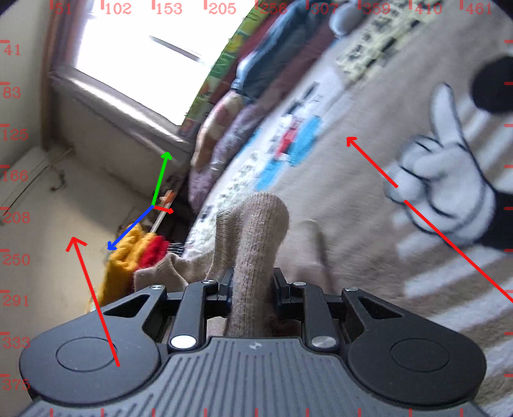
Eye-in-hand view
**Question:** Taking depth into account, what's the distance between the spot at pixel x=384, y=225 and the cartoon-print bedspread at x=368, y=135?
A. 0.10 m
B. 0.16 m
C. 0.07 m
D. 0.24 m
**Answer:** A

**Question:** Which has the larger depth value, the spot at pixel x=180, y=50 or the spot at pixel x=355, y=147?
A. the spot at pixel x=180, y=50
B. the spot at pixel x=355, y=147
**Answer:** A

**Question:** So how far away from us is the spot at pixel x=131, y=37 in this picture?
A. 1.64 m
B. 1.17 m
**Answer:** B

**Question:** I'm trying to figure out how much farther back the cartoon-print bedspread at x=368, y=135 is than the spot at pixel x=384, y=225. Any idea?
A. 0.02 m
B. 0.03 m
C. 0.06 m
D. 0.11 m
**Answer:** C

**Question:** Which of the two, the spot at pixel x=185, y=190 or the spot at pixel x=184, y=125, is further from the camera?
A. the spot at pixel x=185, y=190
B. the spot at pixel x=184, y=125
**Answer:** A

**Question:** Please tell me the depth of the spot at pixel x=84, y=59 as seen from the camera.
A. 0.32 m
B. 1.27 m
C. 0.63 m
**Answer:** B

